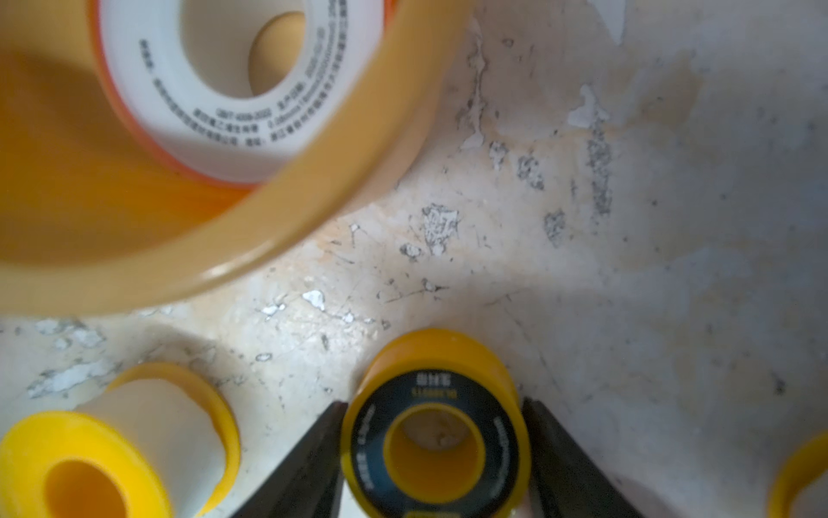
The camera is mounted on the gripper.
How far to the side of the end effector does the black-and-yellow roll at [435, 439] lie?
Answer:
0.3 cm right
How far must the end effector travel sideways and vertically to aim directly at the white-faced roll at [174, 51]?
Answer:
5.8 cm left and 9.7 cm up
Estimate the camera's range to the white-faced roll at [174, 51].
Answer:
approximately 6.6 cm
